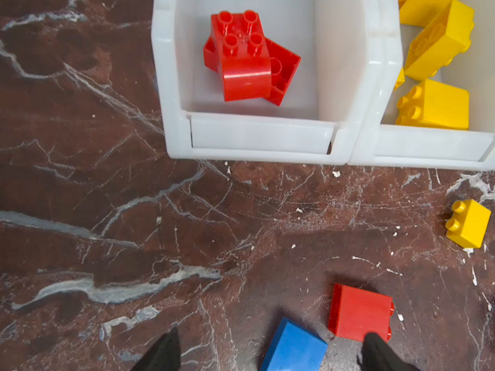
Sorting detections by x descending, would the red lego at (x=362, y=310) come before or after an object sitting exactly at the image centre?
1: after
2: before
-> 2
If the red lego at (x=362, y=310) slid sideways at a constant speed, which way, right or left, would get it out of the photo later?
1: right
2: left
-> 2
